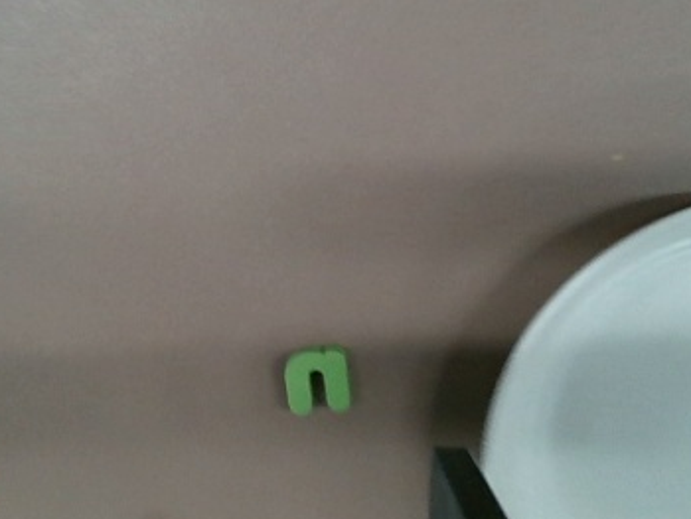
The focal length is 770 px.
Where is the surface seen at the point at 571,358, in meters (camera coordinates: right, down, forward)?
(0.081, 0.035, 0.290)

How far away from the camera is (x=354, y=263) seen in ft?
0.947

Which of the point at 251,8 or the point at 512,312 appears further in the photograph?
the point at 512,312

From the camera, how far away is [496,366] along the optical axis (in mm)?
297

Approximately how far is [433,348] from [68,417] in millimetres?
148

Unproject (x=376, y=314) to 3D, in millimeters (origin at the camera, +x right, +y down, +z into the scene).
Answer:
(11, 20, 293)

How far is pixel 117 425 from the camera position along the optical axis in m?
0.305

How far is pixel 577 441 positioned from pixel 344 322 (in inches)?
3.78

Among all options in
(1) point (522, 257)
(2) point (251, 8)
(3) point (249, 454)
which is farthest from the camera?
(3) point (249, 454)

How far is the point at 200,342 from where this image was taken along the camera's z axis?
11.68 inches

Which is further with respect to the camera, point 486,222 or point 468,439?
point 468,439

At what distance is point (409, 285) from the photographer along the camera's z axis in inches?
11.43

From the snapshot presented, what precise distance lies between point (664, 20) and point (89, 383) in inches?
9.90

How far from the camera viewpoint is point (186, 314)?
0.294 meters

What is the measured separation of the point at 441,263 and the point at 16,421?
0.181 m

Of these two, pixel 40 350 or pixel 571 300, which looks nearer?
pixel 571 300

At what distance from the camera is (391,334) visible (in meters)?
0.295

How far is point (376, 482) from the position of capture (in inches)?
12.18

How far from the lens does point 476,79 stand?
0.273 meters

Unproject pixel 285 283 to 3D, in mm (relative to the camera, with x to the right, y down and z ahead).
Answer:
(-23, 9, 291)

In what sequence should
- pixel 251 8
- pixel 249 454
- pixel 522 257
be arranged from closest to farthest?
1. pixel 251 8
2. pixel 522 257
3. pixel 249 454

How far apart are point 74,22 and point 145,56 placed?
3.0 cm

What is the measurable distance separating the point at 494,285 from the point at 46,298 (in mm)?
172
